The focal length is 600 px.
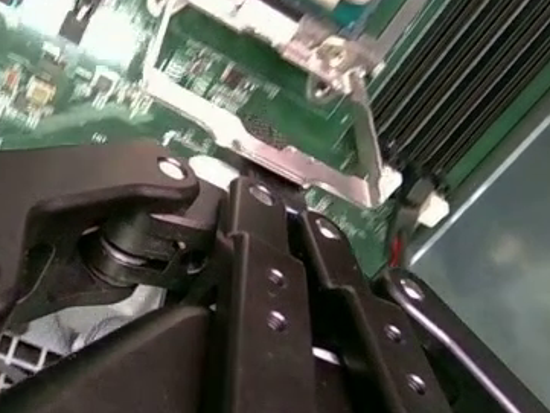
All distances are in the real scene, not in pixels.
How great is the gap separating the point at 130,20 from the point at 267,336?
0.404 feet

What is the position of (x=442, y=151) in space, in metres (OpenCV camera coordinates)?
(0.054, -0.018, 0.204)

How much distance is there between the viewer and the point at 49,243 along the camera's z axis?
0.093m

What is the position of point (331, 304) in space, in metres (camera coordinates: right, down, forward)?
(0.010, 0.017, 0.107)

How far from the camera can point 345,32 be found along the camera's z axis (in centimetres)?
17.7

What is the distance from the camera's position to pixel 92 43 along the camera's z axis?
0.573 ft

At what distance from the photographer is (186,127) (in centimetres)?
19.4

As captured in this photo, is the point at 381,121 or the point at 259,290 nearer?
the point at 259,290

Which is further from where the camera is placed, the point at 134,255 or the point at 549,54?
the point at 549,54

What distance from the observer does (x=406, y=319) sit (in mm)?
106

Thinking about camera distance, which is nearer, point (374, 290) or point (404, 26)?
point (374, 290)

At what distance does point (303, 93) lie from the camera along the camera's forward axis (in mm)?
191

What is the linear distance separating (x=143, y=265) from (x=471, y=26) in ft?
0.417

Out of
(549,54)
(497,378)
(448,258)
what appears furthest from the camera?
(448,258)

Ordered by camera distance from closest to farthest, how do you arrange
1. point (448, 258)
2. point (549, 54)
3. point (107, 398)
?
point (107, 398) < point (549, 54) < point (448, 258)

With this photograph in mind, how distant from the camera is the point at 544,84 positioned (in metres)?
0.198

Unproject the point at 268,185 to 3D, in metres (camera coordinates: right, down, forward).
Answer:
(-0.002, -0.005, 0.132)

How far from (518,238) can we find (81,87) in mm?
140

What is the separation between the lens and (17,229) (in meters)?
0.078

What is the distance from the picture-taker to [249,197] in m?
0.121

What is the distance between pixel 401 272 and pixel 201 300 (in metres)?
0.048

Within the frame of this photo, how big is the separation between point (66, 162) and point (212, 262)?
0.031m

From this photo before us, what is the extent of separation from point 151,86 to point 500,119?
113 mm
